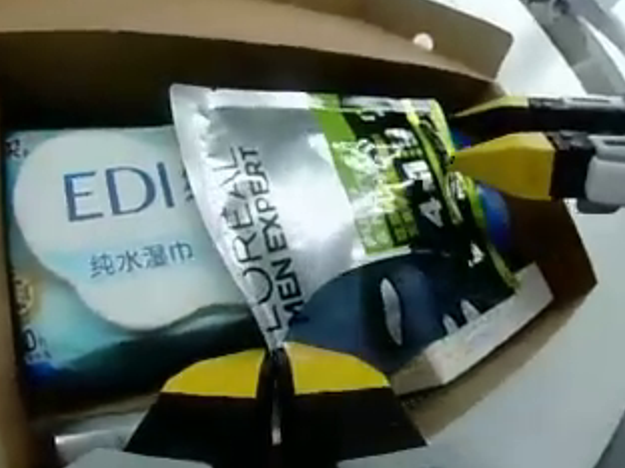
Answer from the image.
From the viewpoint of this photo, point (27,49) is 106 mm away.
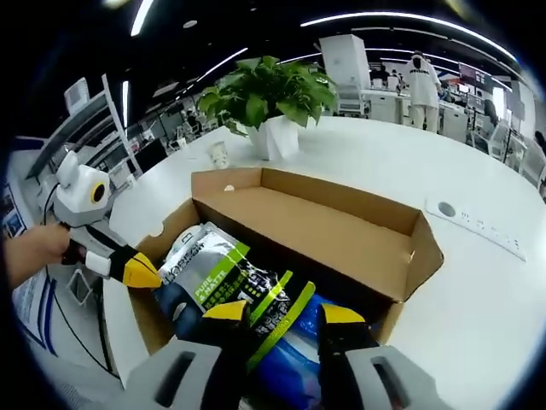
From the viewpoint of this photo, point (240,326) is 79 mm away.
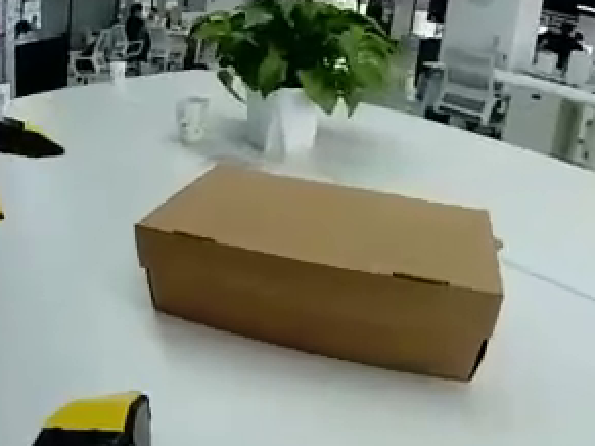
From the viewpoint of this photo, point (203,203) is 390 mm away.
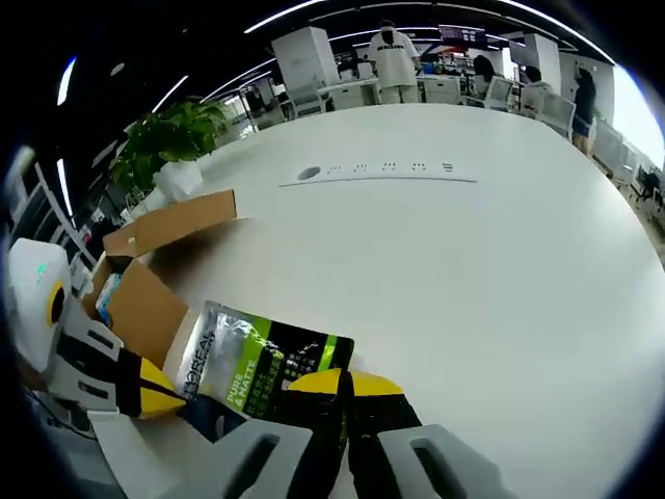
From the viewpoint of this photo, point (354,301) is 166 mm away.
